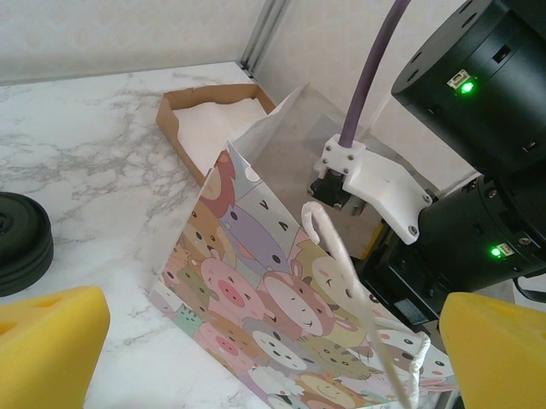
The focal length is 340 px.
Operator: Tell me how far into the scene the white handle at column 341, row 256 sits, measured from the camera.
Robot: roughly 6.8 in
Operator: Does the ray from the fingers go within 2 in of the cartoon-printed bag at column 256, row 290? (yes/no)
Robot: no
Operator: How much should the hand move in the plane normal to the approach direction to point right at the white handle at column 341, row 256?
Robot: right: 1.3 in, down: 1.4 in
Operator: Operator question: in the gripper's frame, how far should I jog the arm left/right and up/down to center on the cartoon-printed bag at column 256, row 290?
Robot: left: 0.5 in, down: 3.8 in
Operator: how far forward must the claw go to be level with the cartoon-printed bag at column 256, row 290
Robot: roughly 4.2 in
